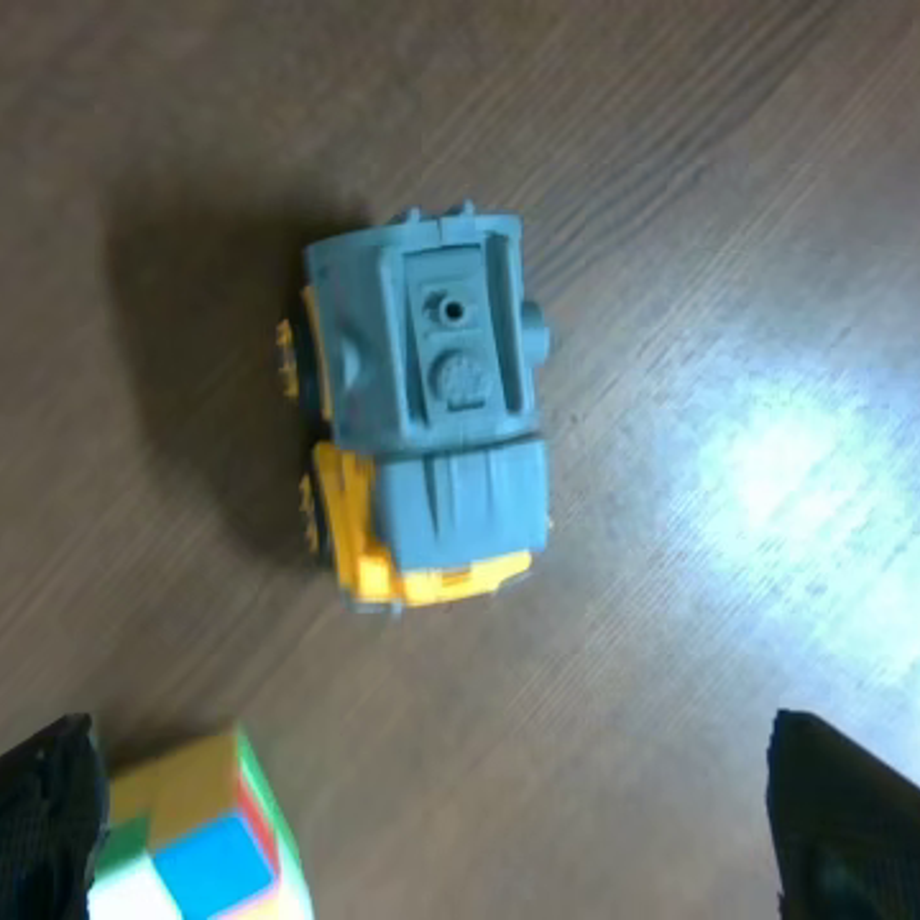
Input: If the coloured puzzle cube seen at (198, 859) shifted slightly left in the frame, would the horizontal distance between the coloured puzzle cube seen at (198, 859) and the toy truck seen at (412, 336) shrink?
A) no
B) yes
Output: A
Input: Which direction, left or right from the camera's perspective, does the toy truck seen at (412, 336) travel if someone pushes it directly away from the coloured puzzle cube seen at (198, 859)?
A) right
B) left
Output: A
